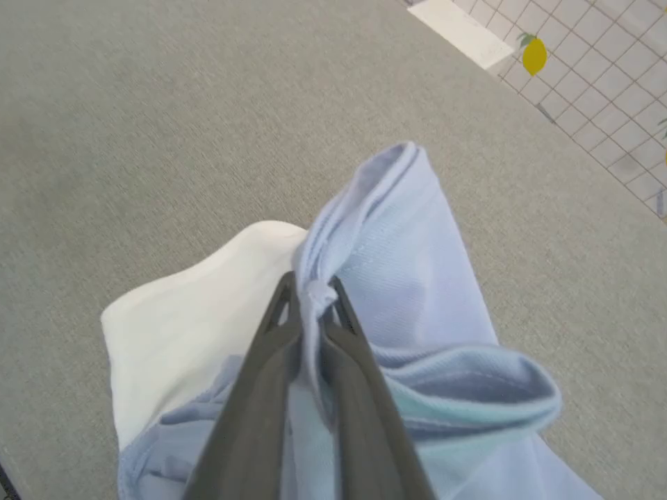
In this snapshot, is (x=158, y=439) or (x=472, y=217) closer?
(x=158, y=439)

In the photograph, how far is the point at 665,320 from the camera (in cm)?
26.9

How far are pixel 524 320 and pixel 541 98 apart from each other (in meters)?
0.73

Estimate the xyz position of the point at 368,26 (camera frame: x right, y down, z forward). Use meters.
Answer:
(0.034, -0.218, 0.336)

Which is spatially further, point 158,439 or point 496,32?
point 496,32

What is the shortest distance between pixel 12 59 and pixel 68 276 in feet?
0.66

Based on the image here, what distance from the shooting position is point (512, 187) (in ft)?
0.93

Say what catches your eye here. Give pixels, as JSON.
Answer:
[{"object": "light blue soft-knit short-sleeved shirt", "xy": [406, 229]}]

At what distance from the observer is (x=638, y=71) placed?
63.7 centimetres

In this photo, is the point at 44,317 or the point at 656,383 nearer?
the point at 44,317

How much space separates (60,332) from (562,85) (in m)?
0.92

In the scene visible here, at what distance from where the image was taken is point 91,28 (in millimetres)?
263

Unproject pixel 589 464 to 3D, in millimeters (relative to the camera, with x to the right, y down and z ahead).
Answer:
(149, 125, 210)

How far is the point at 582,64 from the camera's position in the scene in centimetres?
69.2

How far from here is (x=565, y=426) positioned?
8.46 inches

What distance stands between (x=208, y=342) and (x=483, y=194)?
0.22m

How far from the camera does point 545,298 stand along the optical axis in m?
0.25

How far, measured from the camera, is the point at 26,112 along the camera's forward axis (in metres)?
0.23
